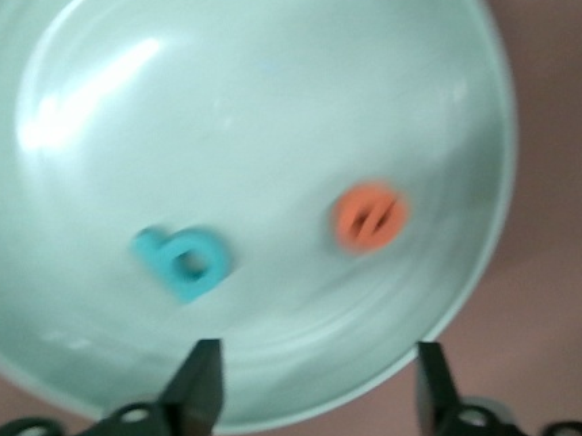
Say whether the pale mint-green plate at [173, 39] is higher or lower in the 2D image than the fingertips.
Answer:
Higher.
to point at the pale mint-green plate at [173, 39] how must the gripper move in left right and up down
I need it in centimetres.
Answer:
Left 5 centimetres / up 10 centimetres.
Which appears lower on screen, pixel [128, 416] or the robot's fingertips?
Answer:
Pixel [128, 416].
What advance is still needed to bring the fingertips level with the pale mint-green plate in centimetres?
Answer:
2 centimetres.
